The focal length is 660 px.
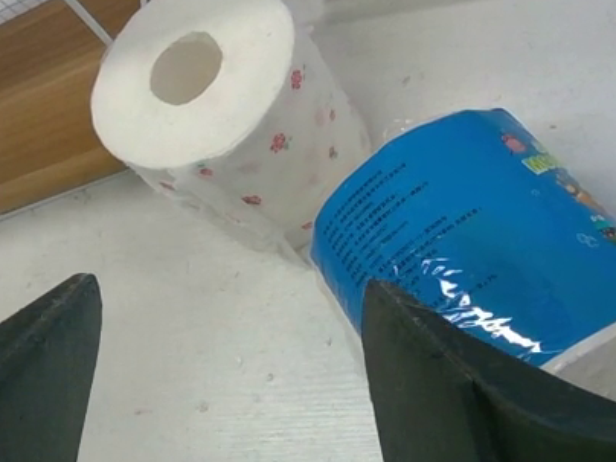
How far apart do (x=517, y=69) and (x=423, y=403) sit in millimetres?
306

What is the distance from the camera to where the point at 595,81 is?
13.83 inches

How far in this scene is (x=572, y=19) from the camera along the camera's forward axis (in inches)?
14.47

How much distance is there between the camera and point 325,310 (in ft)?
1.197

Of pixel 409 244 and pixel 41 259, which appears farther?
pixel 41 259

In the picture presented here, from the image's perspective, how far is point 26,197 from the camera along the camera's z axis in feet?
1.550

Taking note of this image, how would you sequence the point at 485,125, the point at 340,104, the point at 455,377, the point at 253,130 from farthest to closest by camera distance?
the point at 340,104, the point at 253,130, the point at 485,125, the point at 455,377

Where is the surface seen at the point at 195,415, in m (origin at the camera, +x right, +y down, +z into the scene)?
(-0.064, 0.104, 0.372)

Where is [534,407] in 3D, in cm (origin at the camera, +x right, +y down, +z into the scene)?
(2.6, 2.0, 7.9)

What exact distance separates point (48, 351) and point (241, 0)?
24.2 centimetres

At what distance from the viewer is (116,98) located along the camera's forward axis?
31.9 centimetres

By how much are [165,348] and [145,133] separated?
0.149 m

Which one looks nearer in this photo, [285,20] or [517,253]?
[517,253]

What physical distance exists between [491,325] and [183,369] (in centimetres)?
21.6

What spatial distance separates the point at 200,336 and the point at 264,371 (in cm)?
4.8

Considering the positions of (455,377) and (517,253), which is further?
(517,253)

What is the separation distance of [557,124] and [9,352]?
1.043 ft

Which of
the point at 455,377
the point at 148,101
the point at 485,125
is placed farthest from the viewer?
the point at 148,101

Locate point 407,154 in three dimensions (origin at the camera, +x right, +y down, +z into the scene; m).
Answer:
(0.037, -0.029, 0.255)

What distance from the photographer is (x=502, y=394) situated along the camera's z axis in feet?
0.277

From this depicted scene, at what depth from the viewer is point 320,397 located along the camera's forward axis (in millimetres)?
349

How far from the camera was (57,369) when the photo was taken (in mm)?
111

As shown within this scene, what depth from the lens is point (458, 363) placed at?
9.6cm
